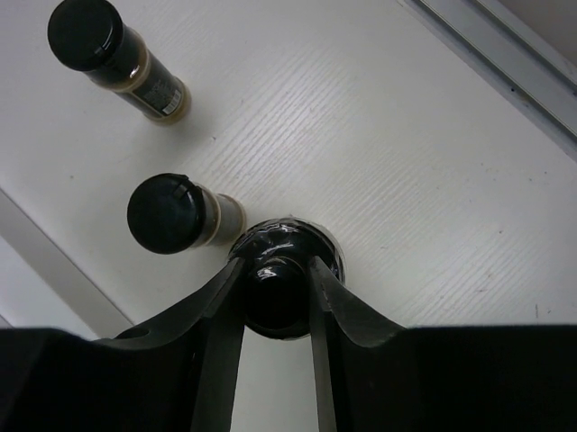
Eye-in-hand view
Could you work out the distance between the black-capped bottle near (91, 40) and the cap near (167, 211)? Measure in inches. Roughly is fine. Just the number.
4
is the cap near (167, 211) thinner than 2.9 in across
yes
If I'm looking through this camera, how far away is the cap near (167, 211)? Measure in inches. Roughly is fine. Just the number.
7
